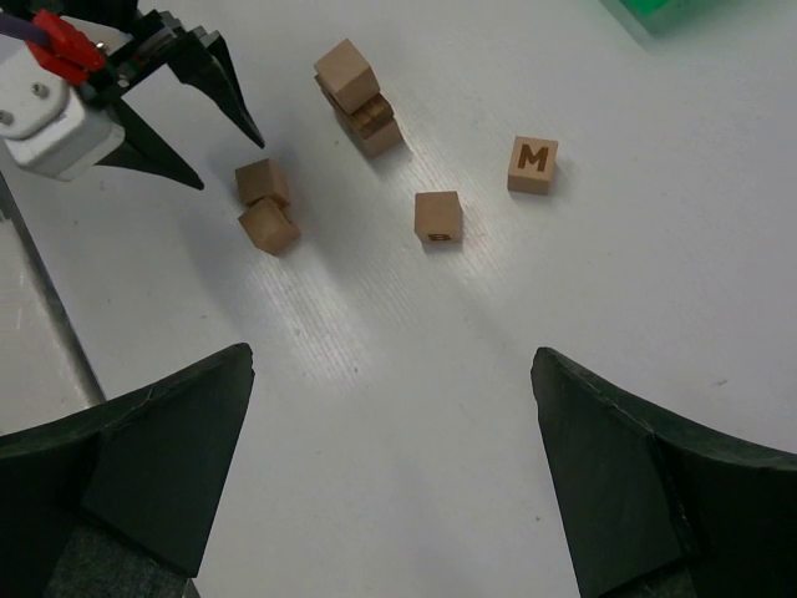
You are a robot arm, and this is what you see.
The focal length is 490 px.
Suppose the plain block located at (262, 180) is centered in the frame; which way should the camera turn to center the wood block located at (532, 167) instead, right or left?
Right
If the camera had to face away from the plain block located at (262, 180), which way would it rotate, left or right?
Right
